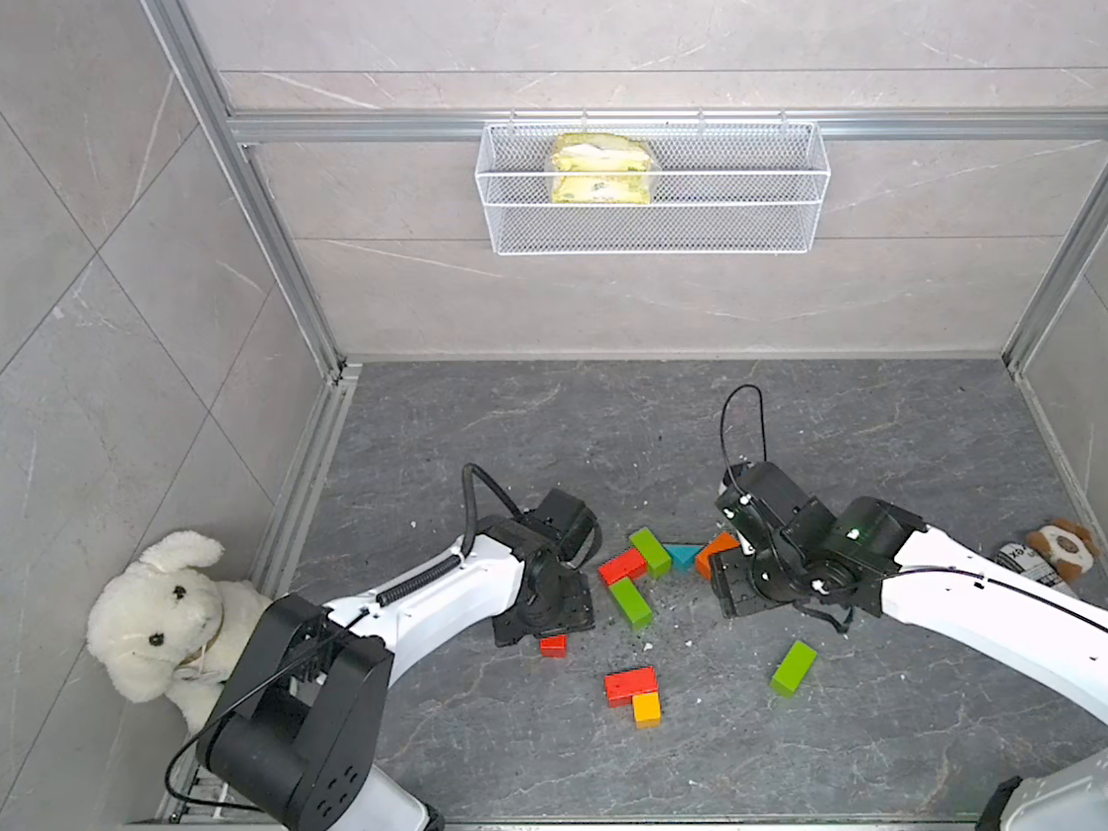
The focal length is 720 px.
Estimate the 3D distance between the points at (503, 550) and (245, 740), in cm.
23.4
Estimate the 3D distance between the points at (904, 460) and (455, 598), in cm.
77.4
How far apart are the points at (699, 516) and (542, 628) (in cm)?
31.9
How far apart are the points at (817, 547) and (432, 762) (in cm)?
54.5
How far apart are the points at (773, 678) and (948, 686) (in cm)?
22.1
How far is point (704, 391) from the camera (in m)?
1.19
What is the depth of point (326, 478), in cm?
108.2
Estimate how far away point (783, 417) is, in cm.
115.9
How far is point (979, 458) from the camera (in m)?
1.11
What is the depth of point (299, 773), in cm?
44.3
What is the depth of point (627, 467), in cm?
109.4
